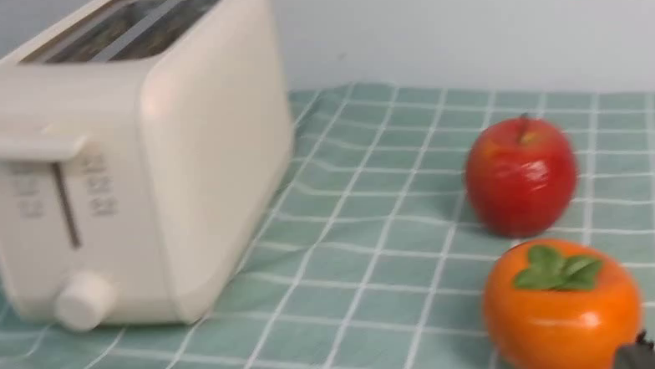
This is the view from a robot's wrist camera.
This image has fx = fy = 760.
[request] I'd like to know how much farther point <642, 227> is than point <174, 247> from where the camera is. I need it in meters. Format: JSON
[reply] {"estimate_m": 0.077}
[request] I'd like to know how much farther point <382, 281> is than point <145, 207> from where the camera is. I need it in meters. Format: JSON
[reply] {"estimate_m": 0.081}
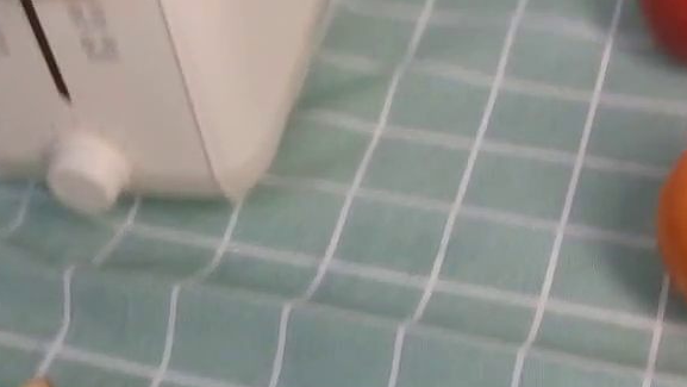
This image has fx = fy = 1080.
[request] I'd like to know how much farther point <362, 18> is than point <29, 62> from where the camera is. I need it in meters. Format: JSON
[reply] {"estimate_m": 0.142}
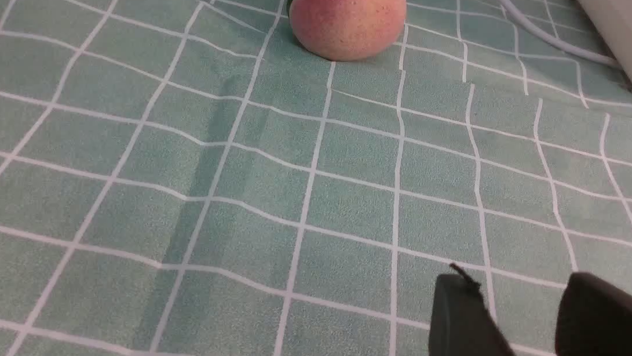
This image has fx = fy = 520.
[request] I'd like to know how much farther point <573, 37> is than point <194, 106> from where the camera is. I need it in meters. Format: JSON
[reply] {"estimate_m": 0.187}
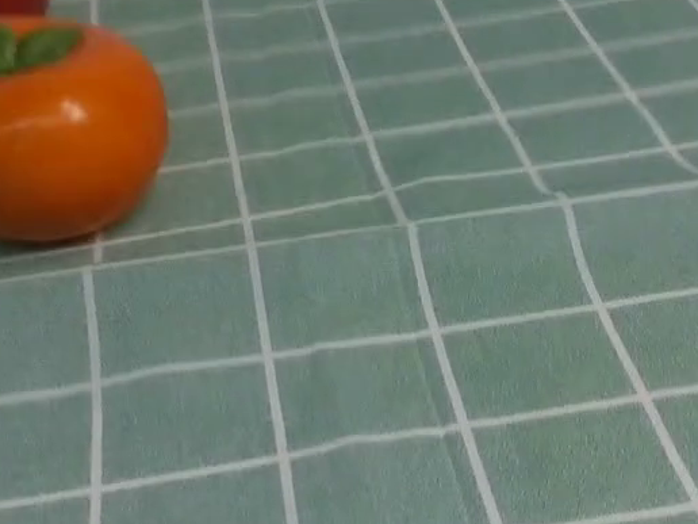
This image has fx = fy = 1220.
[request] I'd like to know how much farther point <91, 279> is than point <478, 421> from where the camera is. I need it in meters. Format: JSON
[reply] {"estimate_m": 0.051}
